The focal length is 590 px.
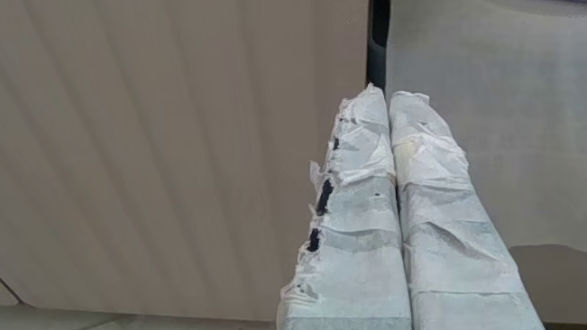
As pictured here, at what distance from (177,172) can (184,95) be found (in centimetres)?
9.3

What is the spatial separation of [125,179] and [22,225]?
146mm

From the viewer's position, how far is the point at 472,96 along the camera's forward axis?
41.0cm

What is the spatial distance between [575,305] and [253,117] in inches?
18.51

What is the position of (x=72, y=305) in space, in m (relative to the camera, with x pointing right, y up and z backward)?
(-0.257, -0.164, -0.711)

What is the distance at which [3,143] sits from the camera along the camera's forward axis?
18.39 inches

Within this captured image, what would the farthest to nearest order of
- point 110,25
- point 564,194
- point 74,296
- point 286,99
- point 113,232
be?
1. point 74,296
2. point 113,232
3. point 564,194
4. point 286,99
5. point 110,25

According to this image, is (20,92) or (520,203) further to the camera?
(520,203)

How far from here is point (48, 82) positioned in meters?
0.405

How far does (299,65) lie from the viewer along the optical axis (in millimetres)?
370

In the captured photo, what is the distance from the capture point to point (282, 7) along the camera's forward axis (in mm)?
335

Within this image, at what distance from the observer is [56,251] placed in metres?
0.603

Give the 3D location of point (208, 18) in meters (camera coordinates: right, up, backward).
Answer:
(-0.049, 0.086, -0.346)

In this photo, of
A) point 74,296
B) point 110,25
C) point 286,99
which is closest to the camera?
point 110,25

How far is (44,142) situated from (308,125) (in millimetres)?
204

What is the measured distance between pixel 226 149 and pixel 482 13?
209 millimetres

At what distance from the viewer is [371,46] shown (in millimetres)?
408

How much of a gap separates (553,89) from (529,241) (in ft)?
0.558

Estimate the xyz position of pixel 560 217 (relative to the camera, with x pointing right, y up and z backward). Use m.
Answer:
(0.228, -0.045, -0.484)

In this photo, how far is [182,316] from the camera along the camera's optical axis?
711 mm

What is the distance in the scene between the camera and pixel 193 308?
695 millimetres

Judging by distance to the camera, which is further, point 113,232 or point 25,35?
point 113,232

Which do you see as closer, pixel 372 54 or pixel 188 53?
pixel 188 53
